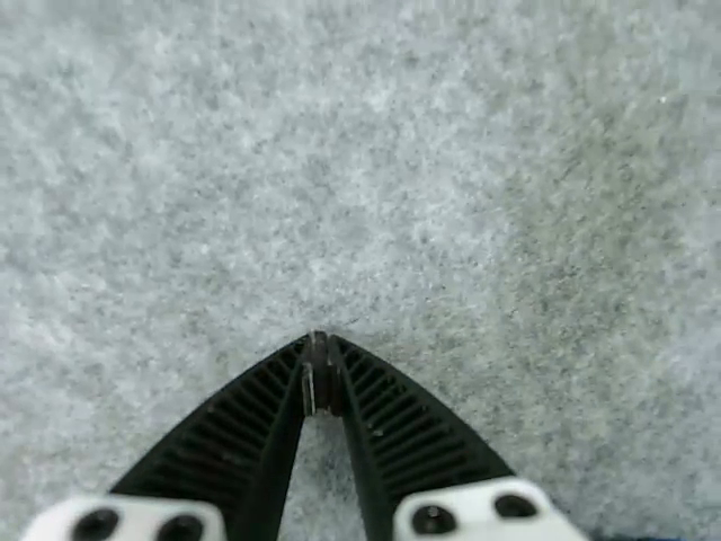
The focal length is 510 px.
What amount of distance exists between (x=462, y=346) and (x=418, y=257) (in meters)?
0.03

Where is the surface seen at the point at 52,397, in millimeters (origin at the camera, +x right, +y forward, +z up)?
(-87, 153, -39)

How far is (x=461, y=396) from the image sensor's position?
0.16 meters

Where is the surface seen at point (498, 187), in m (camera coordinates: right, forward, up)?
(0.044, 0.148, 0.023)

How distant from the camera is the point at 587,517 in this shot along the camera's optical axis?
0.17m

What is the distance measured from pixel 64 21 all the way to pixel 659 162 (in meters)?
0.17

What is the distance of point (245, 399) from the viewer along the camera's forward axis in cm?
10.5

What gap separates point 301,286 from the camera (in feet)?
0.50

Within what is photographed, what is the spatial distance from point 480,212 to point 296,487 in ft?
0.33

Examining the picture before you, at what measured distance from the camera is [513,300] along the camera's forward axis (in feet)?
0.50

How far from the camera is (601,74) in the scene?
144 millimetres

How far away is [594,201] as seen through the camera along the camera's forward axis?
149 millimetres

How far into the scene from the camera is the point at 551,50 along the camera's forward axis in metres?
0.14

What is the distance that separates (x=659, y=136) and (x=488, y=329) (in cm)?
7.4

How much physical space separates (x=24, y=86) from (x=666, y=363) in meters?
0.20

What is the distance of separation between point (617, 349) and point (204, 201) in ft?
0.43

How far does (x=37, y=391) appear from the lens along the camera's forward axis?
0.15 metres

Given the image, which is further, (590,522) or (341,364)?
(590,522)

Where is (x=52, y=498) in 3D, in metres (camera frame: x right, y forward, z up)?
(-0.090, 0.157, -0.071)
